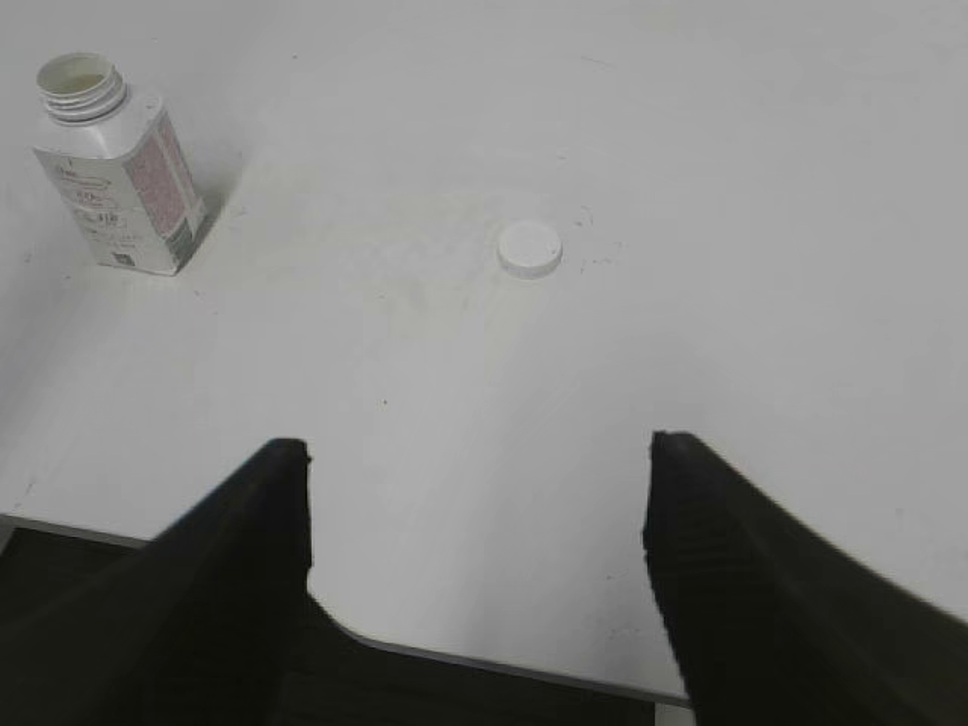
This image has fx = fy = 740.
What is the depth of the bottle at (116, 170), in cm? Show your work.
Actual size ≈ 12.5 cm
Edges: (70, 55), (157, 272)
Apparent size = sqrt((157 - 70)^2 + (272 - 55)^2) = 234 px
Distance = focal length * actual size / apparent size = 740 * 12.5 / 234 = 39.5 cm
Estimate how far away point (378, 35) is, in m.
0.594
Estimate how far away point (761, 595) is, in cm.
7.8
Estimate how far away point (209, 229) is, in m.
0.470
